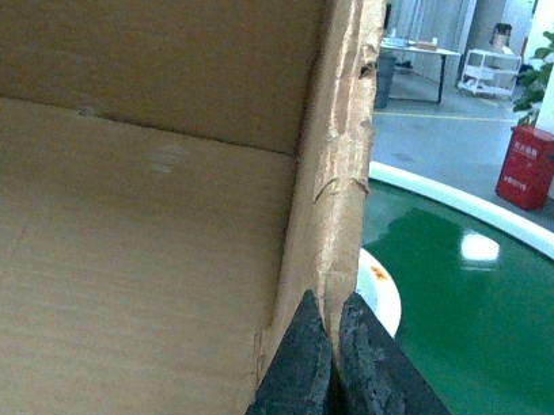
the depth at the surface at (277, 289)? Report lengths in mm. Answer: 298
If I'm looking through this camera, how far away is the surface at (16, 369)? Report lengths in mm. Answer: 267
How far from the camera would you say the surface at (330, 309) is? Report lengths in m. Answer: 0.093
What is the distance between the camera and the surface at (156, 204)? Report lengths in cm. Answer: 32.7
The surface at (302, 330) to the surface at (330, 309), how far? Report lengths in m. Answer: 0.008
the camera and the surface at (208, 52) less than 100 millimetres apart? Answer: No.
